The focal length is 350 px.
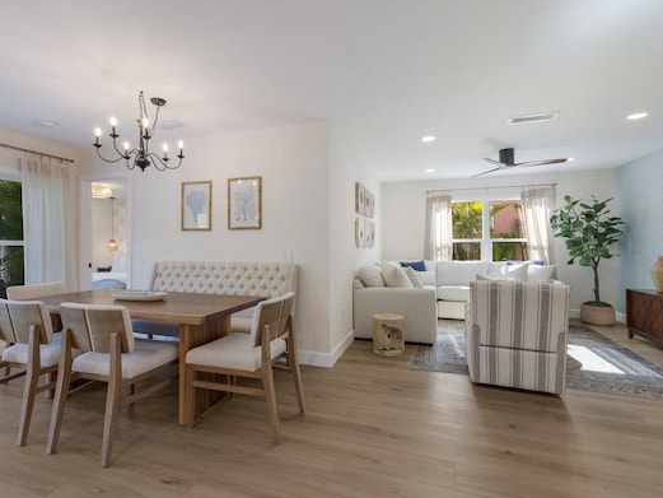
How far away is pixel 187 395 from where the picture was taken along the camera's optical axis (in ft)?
7.33

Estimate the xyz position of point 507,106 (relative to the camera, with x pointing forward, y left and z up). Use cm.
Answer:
(334, -159, 131)

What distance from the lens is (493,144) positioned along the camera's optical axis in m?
4.60

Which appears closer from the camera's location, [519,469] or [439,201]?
[519,469]

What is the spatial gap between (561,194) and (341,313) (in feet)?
15.8

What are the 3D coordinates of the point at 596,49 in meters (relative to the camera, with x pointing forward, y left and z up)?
(2.40, -1.69, 1.29)

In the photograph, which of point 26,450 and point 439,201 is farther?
point 439,201

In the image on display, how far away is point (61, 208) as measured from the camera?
4108mm

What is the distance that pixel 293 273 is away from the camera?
3542 millimetres

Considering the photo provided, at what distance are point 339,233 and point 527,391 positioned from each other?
2.21 metres

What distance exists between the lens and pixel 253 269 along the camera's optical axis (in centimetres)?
368

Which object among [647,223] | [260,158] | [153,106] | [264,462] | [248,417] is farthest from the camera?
[647,223]

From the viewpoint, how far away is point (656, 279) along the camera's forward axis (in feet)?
14.7

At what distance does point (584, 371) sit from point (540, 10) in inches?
123

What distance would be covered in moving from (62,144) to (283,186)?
3.01 m

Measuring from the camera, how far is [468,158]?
5.27 metres

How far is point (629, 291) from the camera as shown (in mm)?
4767

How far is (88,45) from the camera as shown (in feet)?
6.88

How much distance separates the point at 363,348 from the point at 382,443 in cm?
201

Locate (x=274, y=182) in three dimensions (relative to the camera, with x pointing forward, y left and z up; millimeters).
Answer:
(3713, 628, 710)

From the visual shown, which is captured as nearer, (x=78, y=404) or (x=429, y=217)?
(x=78, y=404)

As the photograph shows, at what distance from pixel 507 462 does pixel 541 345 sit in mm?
1181

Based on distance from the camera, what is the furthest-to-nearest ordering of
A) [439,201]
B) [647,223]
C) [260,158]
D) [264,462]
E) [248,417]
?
[439,201] → [647,223] → [260,158] → [248,417] → [264,462]
